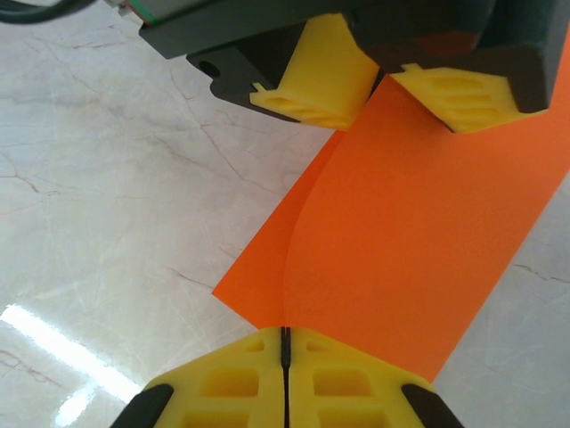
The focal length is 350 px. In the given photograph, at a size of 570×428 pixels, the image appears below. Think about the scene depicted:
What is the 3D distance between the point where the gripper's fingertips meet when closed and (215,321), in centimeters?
6.3

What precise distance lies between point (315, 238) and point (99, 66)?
0.414 feet

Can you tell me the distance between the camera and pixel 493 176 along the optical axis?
138 millimetres

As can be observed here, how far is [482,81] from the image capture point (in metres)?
0.068

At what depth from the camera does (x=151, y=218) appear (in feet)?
0.498

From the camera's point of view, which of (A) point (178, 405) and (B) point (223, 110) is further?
(B) point (223, 110)

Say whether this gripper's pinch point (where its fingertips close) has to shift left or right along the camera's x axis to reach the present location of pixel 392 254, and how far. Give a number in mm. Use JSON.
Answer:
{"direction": "right", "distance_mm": 41}

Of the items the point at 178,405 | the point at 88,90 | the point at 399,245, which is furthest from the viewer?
the point at 88,90

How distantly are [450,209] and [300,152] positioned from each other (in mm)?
67

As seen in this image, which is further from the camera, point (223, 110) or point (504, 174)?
point (223, 110)

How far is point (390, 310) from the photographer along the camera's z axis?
0.136 meters

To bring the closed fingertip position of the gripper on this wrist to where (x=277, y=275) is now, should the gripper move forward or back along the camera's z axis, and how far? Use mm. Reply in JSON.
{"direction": "forward", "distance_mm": 57}

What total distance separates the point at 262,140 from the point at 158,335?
96 mm

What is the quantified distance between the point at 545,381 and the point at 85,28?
262 mm

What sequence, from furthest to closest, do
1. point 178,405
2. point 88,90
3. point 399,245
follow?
1. point 88,90
2. point 399,245
3. point 178,405

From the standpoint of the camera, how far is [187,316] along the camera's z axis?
147 mm

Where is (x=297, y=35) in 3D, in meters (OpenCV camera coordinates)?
(0.004, -0.047, 0.091)

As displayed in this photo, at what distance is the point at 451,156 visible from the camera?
13.3cm

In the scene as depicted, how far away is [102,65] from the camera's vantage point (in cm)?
15.9

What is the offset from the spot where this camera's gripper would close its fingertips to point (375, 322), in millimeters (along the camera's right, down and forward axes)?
(35, 6, 42)

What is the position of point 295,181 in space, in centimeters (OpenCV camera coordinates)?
(0.6, -1.5, 15.8)

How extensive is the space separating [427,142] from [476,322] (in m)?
0.085

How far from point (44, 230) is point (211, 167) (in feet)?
0.249

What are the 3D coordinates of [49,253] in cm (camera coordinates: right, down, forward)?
(-9.8, 1.6, 14.7)

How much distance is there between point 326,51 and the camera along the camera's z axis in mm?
99

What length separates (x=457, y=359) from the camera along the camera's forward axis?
0.499ft

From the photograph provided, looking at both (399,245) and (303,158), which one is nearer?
(399,245)
